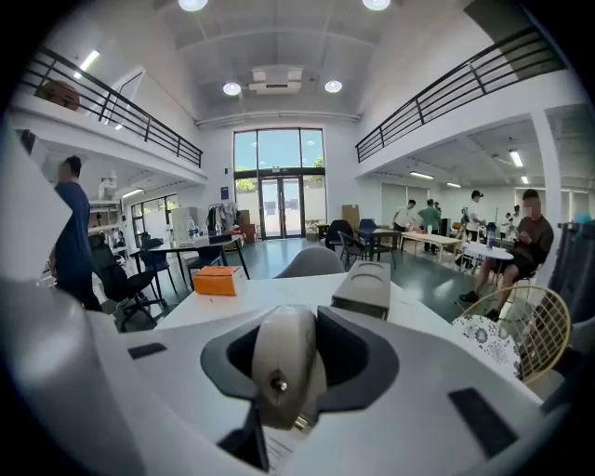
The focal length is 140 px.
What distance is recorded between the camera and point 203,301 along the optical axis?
1.165ft

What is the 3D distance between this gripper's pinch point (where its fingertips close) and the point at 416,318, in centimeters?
33.7

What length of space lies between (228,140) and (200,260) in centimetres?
459.5

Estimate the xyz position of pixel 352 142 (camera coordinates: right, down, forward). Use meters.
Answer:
(1.889, -3.568, 4.444)

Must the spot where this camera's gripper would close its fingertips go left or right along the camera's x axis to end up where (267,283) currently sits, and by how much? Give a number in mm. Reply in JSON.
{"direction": "left", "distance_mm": 117}

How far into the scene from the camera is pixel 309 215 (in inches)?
197.06

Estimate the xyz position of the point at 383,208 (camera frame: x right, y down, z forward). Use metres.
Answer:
(3.095, -1.146, 4.831)

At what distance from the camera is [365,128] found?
12.472 ft

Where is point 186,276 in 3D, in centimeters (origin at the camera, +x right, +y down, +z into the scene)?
(-206.7, 67.6, 206.1)

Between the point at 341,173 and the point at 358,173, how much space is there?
2.026 ft

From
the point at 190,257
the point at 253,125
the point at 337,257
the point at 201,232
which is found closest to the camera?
the point at 337,257

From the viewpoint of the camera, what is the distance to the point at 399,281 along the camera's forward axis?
178.6 centimetres

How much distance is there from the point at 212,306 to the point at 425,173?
584.4cm

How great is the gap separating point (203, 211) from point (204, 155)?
2.037 metres

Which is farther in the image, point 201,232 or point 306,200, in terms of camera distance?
point 306,200

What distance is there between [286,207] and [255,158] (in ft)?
6.922

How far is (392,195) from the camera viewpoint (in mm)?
4809

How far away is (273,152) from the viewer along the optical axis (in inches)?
175.31

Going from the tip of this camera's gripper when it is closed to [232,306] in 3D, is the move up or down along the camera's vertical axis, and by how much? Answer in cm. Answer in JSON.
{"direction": "down", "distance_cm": 13.5}

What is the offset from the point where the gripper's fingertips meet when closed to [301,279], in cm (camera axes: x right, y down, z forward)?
(0.7, 9.8, 40.5)

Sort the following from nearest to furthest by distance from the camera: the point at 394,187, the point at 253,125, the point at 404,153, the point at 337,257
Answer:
the point at 337,257
the point at 404,153
the point at 253,125
the point at 394,187

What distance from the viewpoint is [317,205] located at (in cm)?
496.7

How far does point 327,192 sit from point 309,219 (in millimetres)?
1158

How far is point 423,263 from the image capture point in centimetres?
230.5

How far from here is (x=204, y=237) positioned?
1356 millimetres

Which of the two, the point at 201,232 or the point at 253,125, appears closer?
the point at 201,232

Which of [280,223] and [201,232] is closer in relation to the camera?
[201,232]
